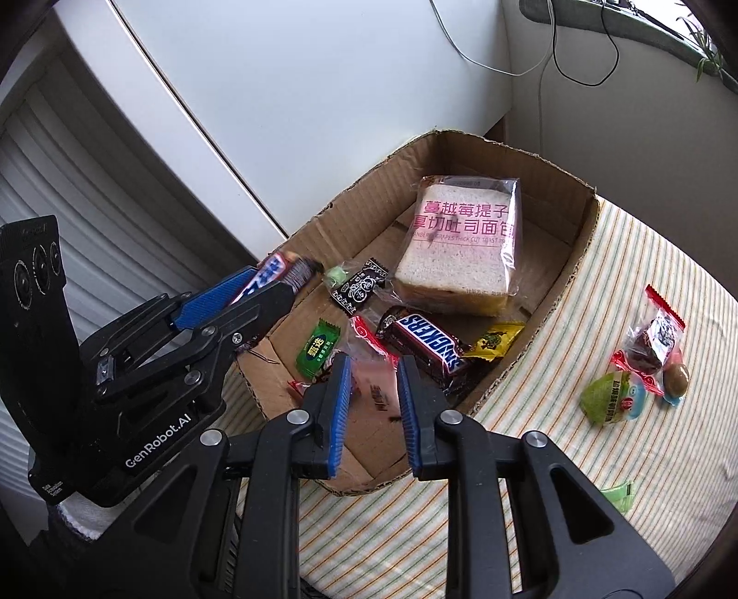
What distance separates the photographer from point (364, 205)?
23.8 centimetres

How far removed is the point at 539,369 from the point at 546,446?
0.129 m

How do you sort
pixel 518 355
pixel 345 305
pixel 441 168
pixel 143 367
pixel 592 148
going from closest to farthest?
pixel 143 367
pixel 518 355
pixel 345 305
pixel 441 168
pixel 592 148

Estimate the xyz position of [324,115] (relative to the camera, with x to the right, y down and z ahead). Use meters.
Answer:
(-0.047, -0.183, 0.253)

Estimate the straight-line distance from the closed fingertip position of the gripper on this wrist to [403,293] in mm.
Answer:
78

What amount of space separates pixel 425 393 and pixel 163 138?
240 mm

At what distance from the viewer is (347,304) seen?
0.757ft

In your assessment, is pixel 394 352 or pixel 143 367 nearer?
pixel 143 367

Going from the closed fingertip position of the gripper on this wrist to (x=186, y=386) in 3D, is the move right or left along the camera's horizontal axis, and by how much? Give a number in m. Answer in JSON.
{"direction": "left", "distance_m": 0.067}

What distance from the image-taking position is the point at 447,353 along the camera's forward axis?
172 mm

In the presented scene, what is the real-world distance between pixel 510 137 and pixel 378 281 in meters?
0.642

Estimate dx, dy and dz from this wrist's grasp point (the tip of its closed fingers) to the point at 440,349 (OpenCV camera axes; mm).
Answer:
(43, 1, 45)

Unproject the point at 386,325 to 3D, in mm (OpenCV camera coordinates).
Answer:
(12, 25, 202)

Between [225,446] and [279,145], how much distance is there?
10.13 inches

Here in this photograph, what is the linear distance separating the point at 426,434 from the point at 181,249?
0.392 meters

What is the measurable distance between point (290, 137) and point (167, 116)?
12.5cm

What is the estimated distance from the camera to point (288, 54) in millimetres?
185

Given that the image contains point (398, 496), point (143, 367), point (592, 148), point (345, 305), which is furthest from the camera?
point (592, 148)

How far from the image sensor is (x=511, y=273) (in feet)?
0.543

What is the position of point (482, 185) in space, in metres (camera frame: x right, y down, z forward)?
(0.088, -0.082, 0.200)

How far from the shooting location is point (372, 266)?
24.3 cm

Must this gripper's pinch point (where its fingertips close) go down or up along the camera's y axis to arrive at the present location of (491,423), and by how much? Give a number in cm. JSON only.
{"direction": "down", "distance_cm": 5.1}

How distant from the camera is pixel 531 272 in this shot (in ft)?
0.655

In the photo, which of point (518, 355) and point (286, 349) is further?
point (286, 349)

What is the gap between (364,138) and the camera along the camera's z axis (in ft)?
1.006

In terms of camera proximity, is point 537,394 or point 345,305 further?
point 345,305

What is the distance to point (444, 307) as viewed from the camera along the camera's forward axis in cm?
18.9
